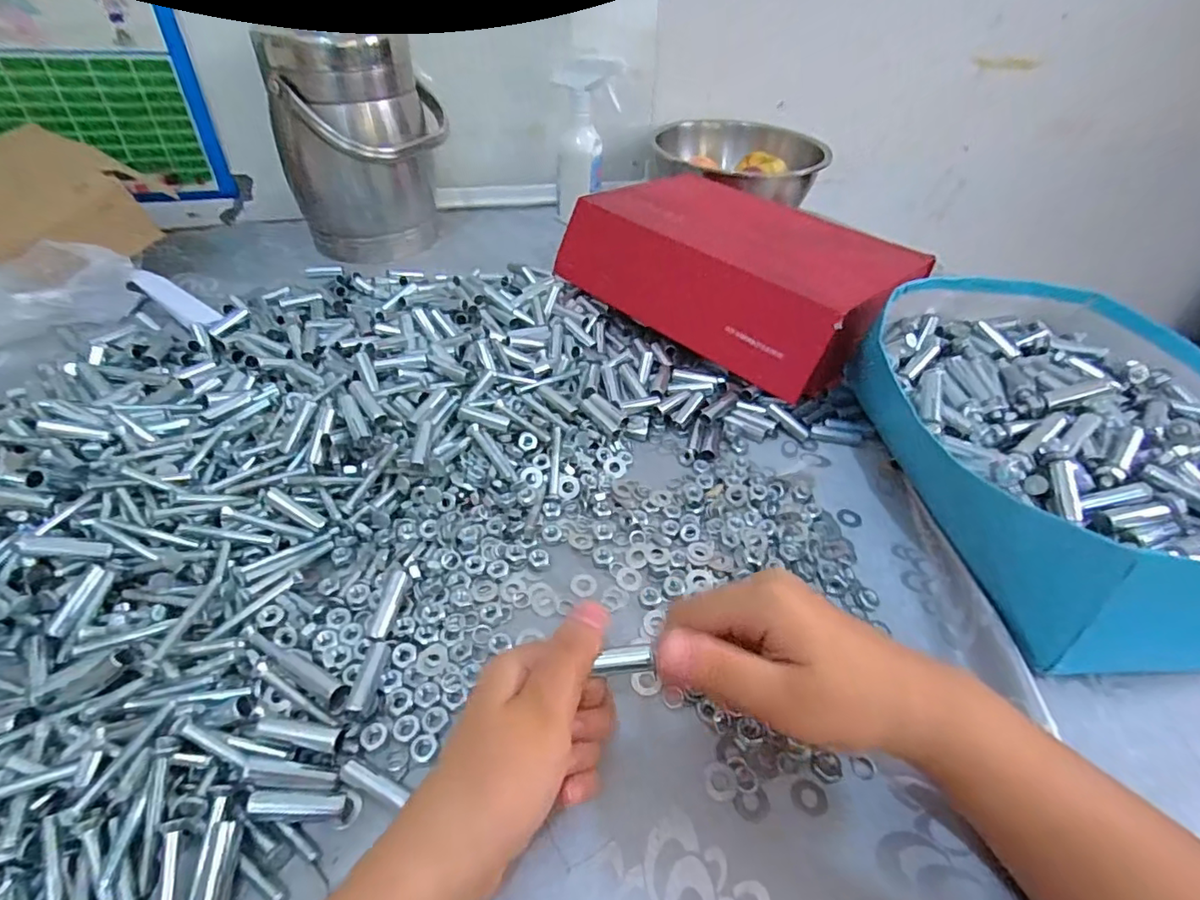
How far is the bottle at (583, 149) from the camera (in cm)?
73.3
